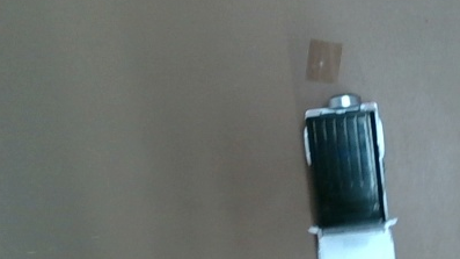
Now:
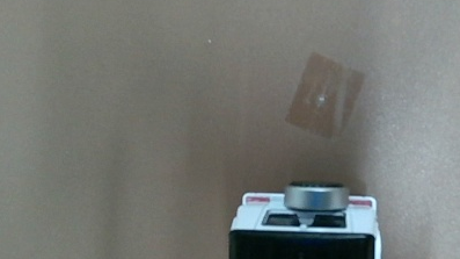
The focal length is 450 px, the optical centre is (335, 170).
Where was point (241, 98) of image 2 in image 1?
[278, 73]
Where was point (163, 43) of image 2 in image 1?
[231, 54]
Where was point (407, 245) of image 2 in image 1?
[387, 132]
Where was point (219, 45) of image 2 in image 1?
[260, 48]
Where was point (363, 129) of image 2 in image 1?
[348, 74]
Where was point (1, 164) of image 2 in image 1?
[161, 140]
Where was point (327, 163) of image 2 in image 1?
[333, 97]
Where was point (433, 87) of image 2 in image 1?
[381, 41]
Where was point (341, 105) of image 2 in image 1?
[333, 63]
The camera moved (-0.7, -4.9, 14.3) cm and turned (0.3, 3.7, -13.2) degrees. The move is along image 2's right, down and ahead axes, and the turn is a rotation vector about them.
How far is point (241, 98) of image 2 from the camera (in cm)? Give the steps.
Same point in image 1: (278, 73)
Lens distortion: small
With the camera's turn undone = (278, 73) rotated by (-0.3, -3.7, 13.2) degrees = (272, 61)
Parallax in y = 61 − 98 = -37 px
Pixels from centre = 61 − 170 = -109 px
Depth = (focal length × move down − pixels from centre × move ahead) ÷ parallax = (450 × (-4.9) − (-109) × 14.3) ÷ (-37) = (-2205 − (-1558.7)) ÷ (-37) = -646.3 ÷ (-37) = 17.5 cm
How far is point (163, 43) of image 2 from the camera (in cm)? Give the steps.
Same point in image 1: (231, 54)
Lens distortion: small
With the camera's turn undone = (231, 54) rotated by (-0.3, -3.7, 13.2) degrees = (230, 30)
Parallax in x = 230 − 163 = 67 px
Pixels from centre = 230 − 335 = -105 px
Depth = (focal length × move right − pixels from centre × move ahead) ÷ parallax = (450 × (-0.7) − (-105) × 14.3) ÷ 67 = (-315 − (-1501.5)) ÷ 67 = 1186.5 ÷ 67 = 17.7 cm
